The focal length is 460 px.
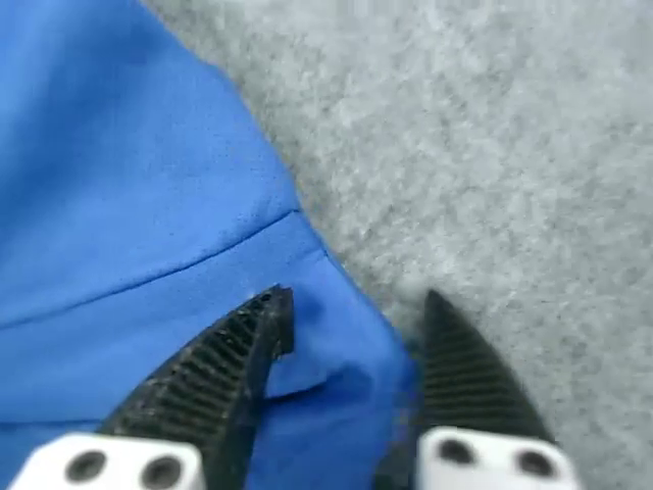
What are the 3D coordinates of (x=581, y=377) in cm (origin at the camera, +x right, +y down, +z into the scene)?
(8.3, 4.4, 14.8)

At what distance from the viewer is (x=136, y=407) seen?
88 millimetres

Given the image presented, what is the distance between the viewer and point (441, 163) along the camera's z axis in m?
0.15

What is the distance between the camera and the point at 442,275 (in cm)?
14.9

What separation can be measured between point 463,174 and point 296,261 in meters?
0.06

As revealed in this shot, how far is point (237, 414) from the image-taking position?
9.2 cm

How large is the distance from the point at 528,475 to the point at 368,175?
0.10m

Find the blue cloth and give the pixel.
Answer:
[134,195]

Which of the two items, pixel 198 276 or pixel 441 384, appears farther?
pixel 198 276

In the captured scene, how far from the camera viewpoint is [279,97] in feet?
0.49

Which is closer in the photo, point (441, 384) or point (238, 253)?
point (441, 384)

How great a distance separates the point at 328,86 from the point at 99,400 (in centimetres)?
11.8

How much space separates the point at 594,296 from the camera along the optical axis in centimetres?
14.7

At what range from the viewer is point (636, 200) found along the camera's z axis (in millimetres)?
145

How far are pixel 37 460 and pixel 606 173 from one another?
0.16 m

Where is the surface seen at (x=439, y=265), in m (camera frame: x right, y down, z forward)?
(0.038, 0.008, 0.149)

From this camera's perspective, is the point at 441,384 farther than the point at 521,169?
No

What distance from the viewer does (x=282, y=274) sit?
0.452 feet
